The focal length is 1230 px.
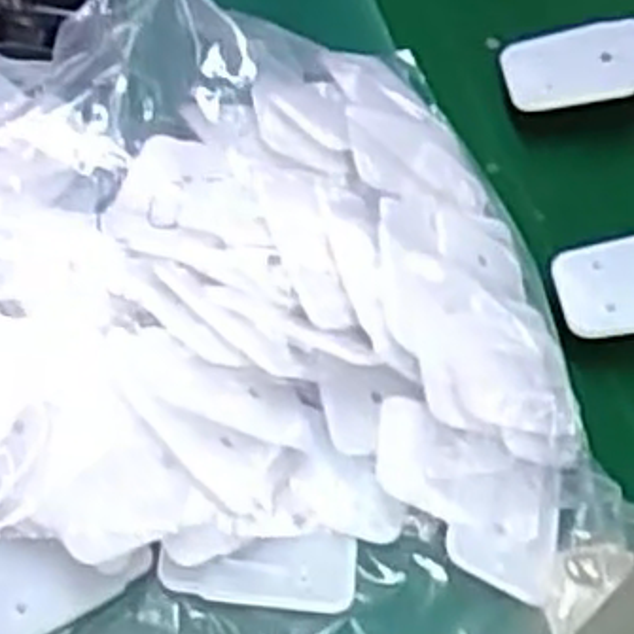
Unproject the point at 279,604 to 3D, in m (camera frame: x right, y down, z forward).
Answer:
(-0.014, 0.099, 0.437)

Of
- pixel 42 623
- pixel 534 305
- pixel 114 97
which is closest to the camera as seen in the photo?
pixel 42 623

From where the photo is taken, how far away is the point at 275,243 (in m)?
0.463

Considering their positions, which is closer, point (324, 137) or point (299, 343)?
point (299, 343)

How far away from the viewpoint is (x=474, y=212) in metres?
0.529

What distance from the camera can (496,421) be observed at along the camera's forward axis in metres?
0.464

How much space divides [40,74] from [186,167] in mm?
75

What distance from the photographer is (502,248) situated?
0.523 meters

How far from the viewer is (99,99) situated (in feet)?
1.504

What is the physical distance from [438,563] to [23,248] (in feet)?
0.618

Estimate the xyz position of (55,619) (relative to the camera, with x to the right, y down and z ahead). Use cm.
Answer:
(-8.8, 10.2, 41.9)

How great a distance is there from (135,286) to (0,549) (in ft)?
0.338

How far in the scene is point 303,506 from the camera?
44.5cm

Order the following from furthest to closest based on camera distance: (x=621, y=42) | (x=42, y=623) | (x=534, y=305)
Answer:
(x=621, y=42) > (x=534, y=305) > (x=42, y=623)

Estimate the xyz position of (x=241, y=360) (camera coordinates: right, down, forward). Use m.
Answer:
(-0.028, 0.016, 0.450)

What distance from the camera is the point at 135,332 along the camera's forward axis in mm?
435

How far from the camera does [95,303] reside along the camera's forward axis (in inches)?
17.17

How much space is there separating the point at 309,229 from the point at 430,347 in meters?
0.062

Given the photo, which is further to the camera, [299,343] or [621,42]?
[621,42]

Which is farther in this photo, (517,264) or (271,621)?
(517,264)

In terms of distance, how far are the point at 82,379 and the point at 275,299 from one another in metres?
0.082

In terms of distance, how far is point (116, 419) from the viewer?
0.425 metres

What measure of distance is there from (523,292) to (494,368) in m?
0.053
